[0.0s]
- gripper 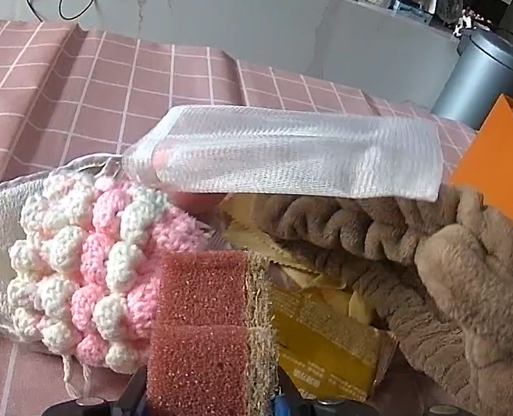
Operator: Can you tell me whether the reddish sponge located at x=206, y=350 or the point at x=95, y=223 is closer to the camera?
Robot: the reddish sponge located at x=206, y=350
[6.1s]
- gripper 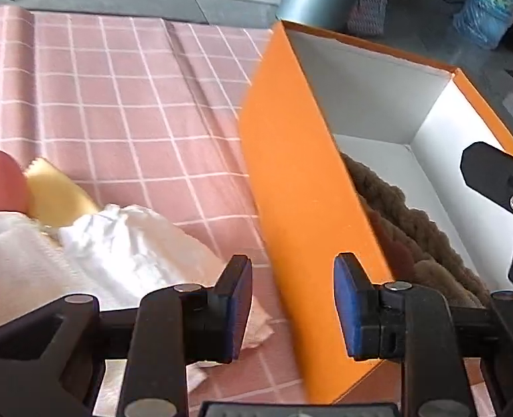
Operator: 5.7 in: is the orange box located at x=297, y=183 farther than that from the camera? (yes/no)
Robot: yes
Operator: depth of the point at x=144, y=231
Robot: 11.6 in
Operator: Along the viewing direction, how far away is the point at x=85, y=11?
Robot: 51.1 in
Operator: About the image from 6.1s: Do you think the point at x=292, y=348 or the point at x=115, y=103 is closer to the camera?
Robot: the point at x=292, y=348
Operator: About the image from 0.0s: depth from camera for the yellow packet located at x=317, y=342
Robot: 8.6 in
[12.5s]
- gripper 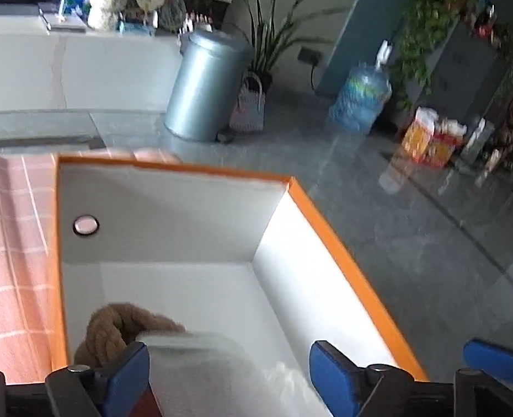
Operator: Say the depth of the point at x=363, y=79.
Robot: 90.5 in
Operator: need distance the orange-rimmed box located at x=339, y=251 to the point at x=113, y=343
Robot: 7.1 in
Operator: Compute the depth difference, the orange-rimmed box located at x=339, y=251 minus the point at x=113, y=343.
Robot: 3.1 in
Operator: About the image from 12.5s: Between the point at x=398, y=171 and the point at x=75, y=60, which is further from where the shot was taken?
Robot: the point at x=398, y=171
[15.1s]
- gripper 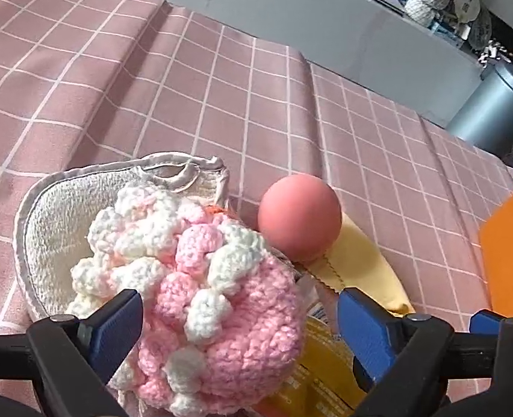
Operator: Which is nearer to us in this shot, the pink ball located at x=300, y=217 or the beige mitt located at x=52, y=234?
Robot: the beige mitt
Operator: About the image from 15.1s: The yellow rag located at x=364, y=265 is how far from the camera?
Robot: 11.6 in
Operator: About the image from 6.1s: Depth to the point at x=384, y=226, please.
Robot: 14.6 in
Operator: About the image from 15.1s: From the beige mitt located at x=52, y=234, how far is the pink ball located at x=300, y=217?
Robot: 5.4 in
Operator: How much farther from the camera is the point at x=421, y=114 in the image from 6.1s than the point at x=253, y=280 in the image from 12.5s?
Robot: 3.8 in
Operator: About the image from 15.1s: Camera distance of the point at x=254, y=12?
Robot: 55.5 in
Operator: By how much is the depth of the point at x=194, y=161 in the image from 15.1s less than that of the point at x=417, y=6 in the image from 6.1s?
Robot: 79.6 in
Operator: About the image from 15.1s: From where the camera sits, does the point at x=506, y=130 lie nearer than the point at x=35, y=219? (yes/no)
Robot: no
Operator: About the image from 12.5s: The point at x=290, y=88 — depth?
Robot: 91.6 in
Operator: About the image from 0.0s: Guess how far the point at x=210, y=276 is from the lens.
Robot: 5.7 in
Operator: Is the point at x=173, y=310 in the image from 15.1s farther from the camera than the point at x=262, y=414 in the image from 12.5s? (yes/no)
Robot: no
